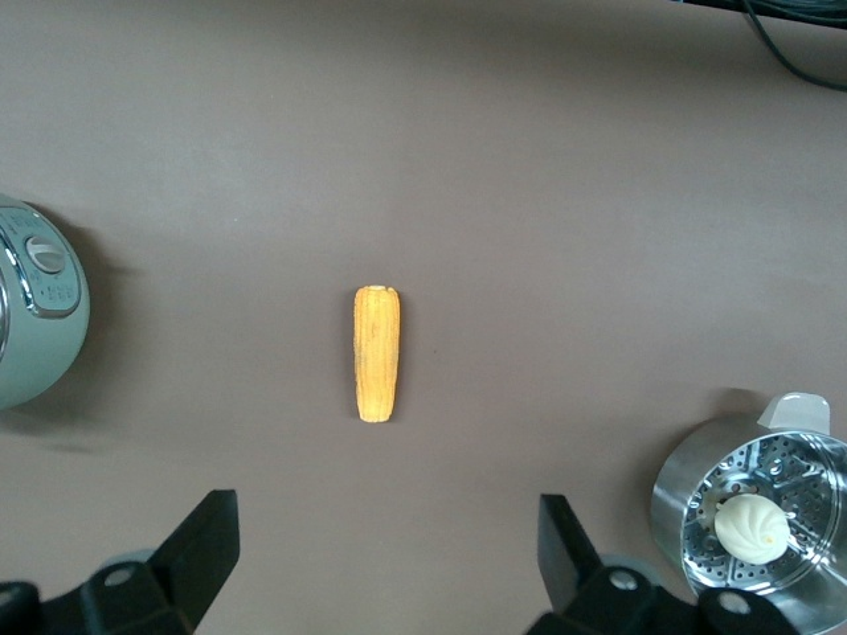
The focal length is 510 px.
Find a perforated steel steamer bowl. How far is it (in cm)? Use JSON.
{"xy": [781, 455], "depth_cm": 62.0}
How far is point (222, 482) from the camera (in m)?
0.625
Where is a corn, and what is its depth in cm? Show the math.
Pixel: (377, 303)
Edge pixels: (376, 286), (376, 421)
Size in pixels = 421 − 286 = 135 px
True size ≈ 15.3 cm
Distance from the camera = focal length × true size / size in pixels = 510 × 15.3 / 135 = 57.8 cm
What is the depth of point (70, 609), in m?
0.102
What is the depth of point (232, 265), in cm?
60.1
